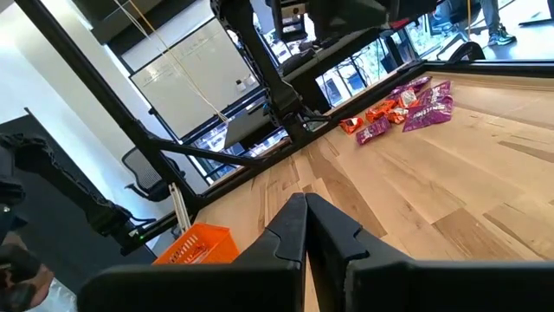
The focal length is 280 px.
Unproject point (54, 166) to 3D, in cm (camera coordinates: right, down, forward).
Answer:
(-58.8, 2.2, 71.5)

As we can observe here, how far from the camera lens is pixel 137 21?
10.102 ft

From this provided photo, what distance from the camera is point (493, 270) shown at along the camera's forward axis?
0.117 feet

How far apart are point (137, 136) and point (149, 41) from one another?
299.2 cm

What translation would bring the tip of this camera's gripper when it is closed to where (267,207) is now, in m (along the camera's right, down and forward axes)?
(-0.043, 0.081, 0.463)

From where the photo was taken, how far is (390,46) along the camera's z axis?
2.936m

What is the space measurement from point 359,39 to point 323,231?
1.154 meters

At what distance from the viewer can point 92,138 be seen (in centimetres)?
300.5

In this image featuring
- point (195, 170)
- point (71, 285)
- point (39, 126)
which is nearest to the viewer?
point (71, 285)

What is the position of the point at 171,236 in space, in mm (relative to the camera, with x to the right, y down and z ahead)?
(-337, 234, 843)

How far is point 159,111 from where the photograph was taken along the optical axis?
334.7 cm

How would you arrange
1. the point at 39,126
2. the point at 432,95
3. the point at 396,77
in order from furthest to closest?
the point at 39,126 → the point at 396,77 → the point at 432,95

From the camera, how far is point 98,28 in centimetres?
309.6

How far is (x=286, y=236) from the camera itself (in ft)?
0.228

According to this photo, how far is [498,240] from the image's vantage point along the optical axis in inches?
9.90

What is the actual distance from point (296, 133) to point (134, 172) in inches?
118.69

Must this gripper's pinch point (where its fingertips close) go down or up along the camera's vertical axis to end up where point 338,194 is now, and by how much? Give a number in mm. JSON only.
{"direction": "down", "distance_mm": 41}

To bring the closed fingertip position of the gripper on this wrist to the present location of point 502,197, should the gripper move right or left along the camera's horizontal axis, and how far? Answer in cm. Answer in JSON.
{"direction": "right", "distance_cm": 21.3}

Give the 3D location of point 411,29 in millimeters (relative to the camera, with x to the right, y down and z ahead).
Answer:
(1323, -1340, 2901)

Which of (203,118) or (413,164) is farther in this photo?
(203,118)

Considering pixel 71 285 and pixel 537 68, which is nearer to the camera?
pixel 537 68

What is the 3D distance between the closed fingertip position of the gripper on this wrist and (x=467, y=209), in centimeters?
26.6

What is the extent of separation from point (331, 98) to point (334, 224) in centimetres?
115.2

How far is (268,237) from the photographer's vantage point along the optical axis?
69mm

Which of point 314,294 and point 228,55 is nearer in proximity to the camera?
point 314,294

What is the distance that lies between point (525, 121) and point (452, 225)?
7.53 inches

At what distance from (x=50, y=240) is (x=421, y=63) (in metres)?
2.539
